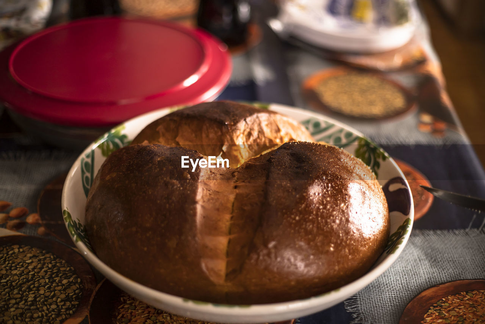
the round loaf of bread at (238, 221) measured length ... 23.9 centimeters
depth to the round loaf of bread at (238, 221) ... 48.6 centimeters
